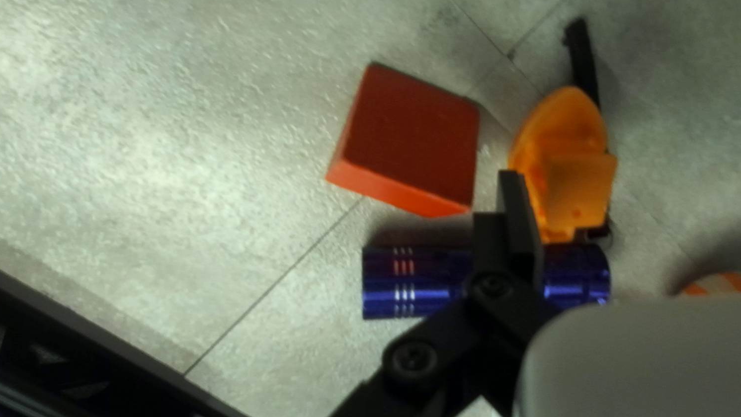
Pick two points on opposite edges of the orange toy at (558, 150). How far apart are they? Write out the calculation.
Actual size ≈ 4.1 cm
Endpoints: (537, 105), (594, 228)
Apparent size = √((594 - 537)² + (228 - 105)²) = 136 px
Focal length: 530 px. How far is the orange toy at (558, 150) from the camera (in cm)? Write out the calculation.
Distance = focal length × actual size / apparent size = 530 × 4.1 / 136 = 16.0 cm
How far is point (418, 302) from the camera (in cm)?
17.6
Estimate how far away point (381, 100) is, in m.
0.160
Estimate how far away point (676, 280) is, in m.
0.220
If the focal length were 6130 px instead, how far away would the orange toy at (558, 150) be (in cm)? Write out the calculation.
Distance = focal length × actual size / apparent size = 6130 × 4.1 / 136 = 184.8 cm
